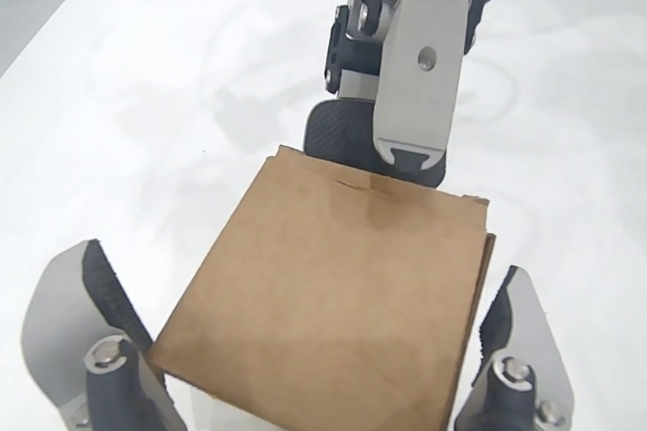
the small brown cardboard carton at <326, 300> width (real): 82 mm.
